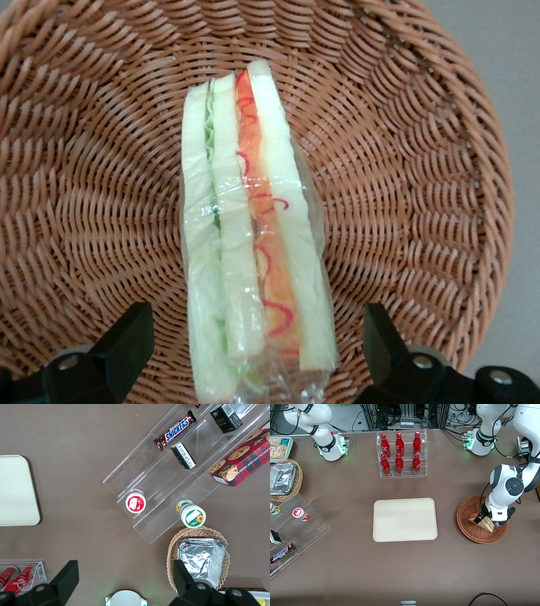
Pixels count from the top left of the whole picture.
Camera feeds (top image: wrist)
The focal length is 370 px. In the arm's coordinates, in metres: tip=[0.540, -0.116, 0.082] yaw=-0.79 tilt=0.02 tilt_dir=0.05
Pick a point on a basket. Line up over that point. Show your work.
Basket: at (400, 131)
Going straight down, the gripper lands at: (261, 309)
Error right in the picture ≈ 0.080 m
Error up in the picture ≈ 0.079 m
Picture right, in the arm's axes = (cos(yaw), sin(yaw)) = (cos(-0.79), sin(-0.79)) = (0.704, -0.710)
Picture up, in the arm's axes = (-sin(yaw), cos(yaw)) = (0.710, 0.704)
Move = error right × picture right + error up × picture up = 0.080 × (0.704, -0.710) + 0.079 × (0.710, 0.704) = (0.112, -0.001) m
New position = tip + move = (0.540, -0.116) + (0.112, -0.001) = (0.652, -0.117) m
Length of the move = √(0.112² + (-0.001)²) = 0.112 m
Already lined up (within 0.02 m)? 0.112 ≥ 0.02, so no
